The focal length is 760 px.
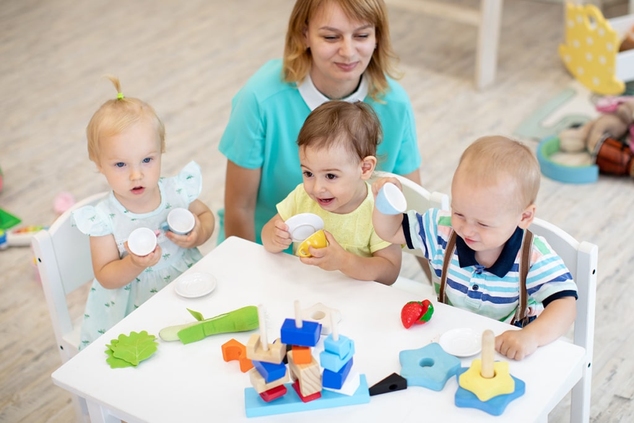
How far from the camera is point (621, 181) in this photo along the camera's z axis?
2820mm

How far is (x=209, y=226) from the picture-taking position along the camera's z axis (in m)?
1.74

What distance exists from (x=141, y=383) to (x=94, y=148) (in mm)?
590

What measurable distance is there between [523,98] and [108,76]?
221cm

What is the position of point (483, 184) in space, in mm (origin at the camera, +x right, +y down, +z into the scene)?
(273, -45, 1252)

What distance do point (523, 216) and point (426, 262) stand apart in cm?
67

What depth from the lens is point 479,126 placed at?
3.16m

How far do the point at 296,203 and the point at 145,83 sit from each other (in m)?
2.19

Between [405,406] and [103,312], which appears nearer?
[405,406]

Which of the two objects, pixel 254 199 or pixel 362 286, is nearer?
pixel 362 286

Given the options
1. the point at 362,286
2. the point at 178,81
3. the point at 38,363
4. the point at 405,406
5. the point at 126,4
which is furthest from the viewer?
the point at 126,4

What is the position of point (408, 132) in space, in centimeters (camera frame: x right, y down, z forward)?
(23, -20, 191)

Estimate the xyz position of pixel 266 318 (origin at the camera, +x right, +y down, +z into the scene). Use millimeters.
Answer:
(-89, 187, 1340)

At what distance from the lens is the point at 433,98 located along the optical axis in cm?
338

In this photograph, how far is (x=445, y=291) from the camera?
1.47 m

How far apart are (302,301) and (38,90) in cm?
269

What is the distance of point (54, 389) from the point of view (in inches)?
80.4

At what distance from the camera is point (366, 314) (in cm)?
133

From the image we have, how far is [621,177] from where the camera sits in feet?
9.33

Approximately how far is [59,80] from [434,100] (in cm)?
181

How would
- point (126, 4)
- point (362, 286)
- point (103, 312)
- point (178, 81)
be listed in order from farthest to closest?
point (126, 4) > point (178, 81) > point (103, 312) > point (362, 286)

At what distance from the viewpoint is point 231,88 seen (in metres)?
3.57

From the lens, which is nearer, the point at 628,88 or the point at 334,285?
the point at 334,285
